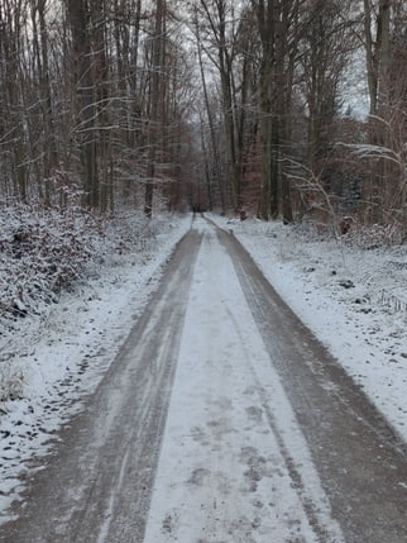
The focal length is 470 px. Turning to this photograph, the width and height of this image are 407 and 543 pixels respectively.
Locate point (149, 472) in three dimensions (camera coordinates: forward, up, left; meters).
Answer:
(3.33, -1.45, 0.39)

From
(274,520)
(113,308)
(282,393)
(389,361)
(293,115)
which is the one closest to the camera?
(274,520)

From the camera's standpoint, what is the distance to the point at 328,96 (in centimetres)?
2125

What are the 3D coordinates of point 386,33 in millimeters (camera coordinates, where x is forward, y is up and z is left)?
(13550, 6524, -5083)

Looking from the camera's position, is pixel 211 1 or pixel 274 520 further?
pixel 211 1

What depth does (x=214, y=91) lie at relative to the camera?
41.0 meters

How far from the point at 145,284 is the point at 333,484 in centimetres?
785

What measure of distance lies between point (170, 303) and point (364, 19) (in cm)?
1353

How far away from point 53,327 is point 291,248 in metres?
9.76

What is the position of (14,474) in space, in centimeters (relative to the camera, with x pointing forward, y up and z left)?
(346, -149, 139)

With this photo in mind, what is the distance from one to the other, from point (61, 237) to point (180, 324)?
14.2ft

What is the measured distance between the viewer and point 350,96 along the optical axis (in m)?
22.7

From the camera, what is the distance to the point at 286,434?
12.4ft

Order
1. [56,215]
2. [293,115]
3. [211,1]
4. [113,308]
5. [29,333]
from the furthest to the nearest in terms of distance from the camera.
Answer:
1. [211,1]
2. [293,115]
3. [56,215]
4. [113,308]
5. [29,333]

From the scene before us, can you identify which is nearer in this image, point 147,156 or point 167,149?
point 147,156

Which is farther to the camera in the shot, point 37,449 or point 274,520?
point 37,449

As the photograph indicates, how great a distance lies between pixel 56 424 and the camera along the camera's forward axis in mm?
4209

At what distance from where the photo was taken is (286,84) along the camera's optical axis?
2156 centimetres

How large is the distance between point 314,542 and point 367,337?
4.33 meters

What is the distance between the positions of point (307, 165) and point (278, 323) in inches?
591

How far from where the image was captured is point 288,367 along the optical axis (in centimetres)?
531

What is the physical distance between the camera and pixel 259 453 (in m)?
3.50

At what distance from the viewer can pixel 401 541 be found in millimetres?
2539
